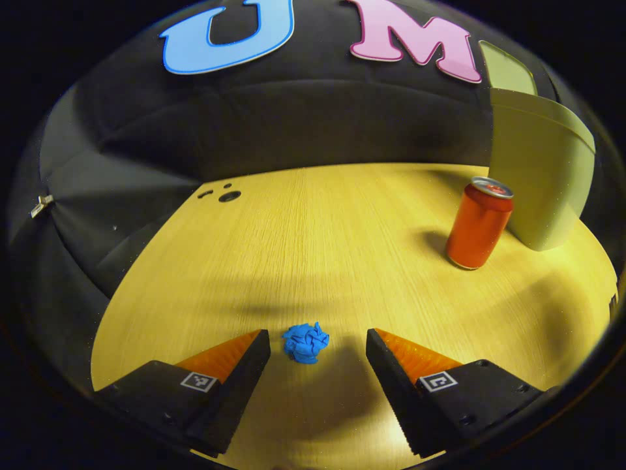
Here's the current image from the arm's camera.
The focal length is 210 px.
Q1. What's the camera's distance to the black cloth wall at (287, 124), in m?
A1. 0.402 m

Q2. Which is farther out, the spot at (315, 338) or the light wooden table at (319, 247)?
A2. The light wooden table at (319, 247)

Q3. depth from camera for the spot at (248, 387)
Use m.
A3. 0.086 m

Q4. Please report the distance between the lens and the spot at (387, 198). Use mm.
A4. 377 mm

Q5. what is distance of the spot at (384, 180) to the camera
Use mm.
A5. 448 mm

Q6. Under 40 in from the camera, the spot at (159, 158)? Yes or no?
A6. Yes

